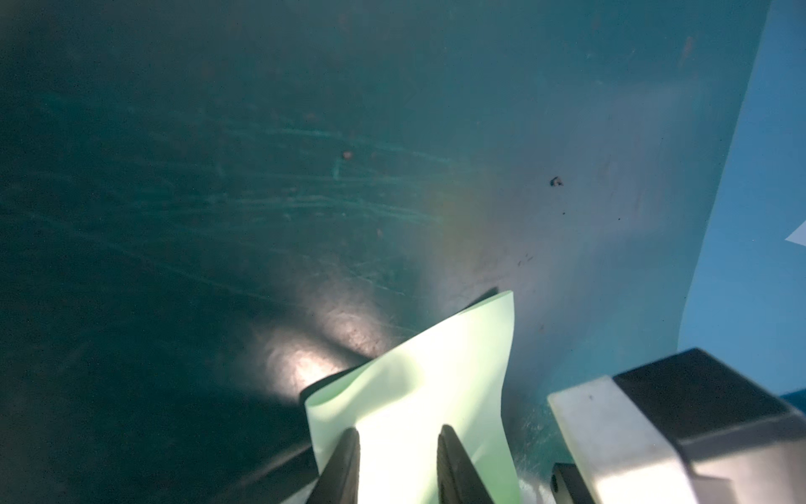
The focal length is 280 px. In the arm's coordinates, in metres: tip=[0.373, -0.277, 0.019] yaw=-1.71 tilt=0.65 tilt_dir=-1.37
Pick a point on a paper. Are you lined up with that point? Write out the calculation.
Paper: pixel (435, 382)
Spot straight below the gripper: (381, 414)
Error right in the image: about 0.026 m
Error up in the image: about 0.001 m
Image right, in the arm's axes = (cos(yaw), sin(yaw)) = (cos(-1.71), sin(-1.71)) = (-0.139, -0.990)
Image up, in the arm's axes = (-sin(yaw), cos(yaw)) = (0.990, -0.139)
Move = error right * image right + error up * image up = 0.026 * (-0.139, -0.990) + 0.001 * (0.990, -0.139) = (-0.003, -0.026) m
New position = tip + move = (0.373, -0.277) + (-0.003, -0.026) = (0.370, -0.303) m
Length of the move = sqrt((-0.003)^2 + (-0.026)^2) = 0.026 m
Lined up (within 0.02 m)? 0.026 >= 0.02, so no
